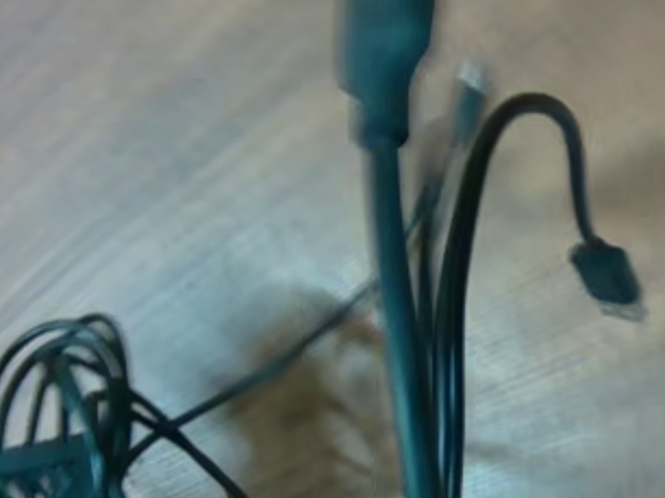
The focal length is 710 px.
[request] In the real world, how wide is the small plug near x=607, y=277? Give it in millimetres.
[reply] 17 millimetres
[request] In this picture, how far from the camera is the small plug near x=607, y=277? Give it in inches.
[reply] 9.1 inches
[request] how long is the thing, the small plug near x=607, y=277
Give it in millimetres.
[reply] 29 millimetres
